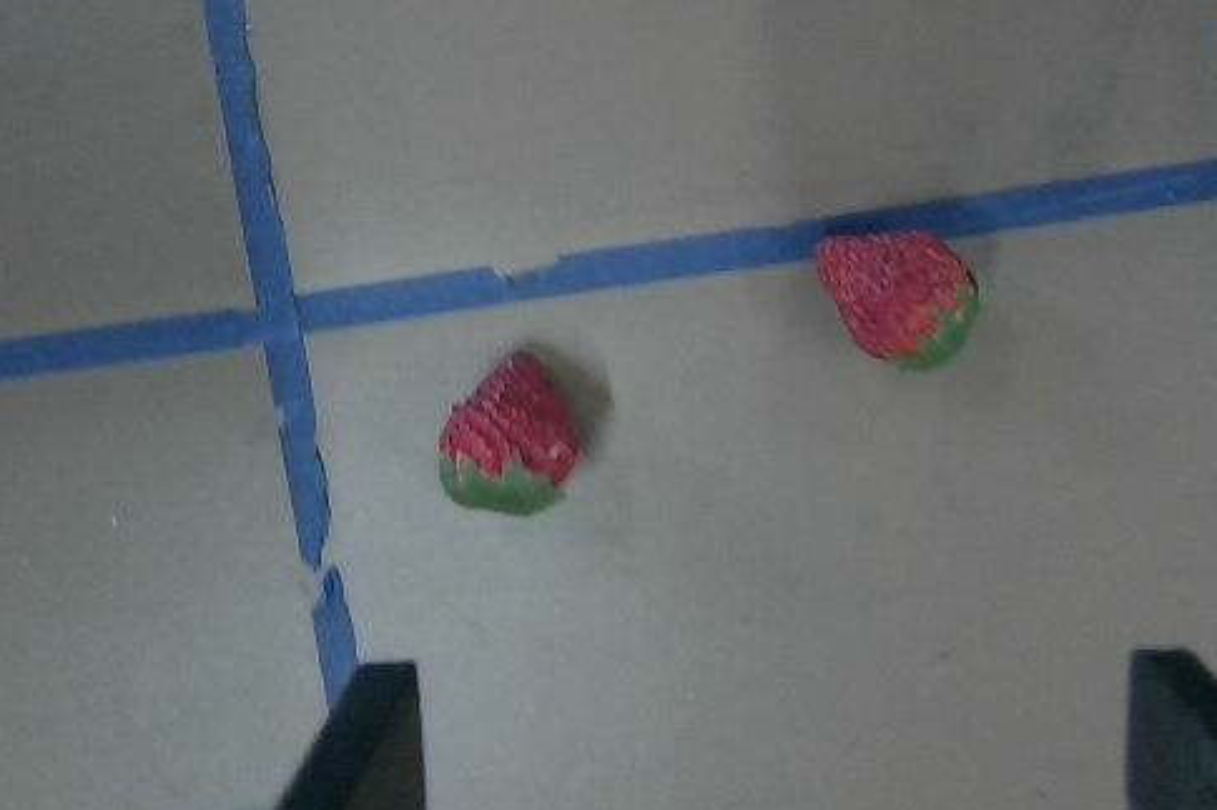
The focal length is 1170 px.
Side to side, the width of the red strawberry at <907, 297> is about one inch.
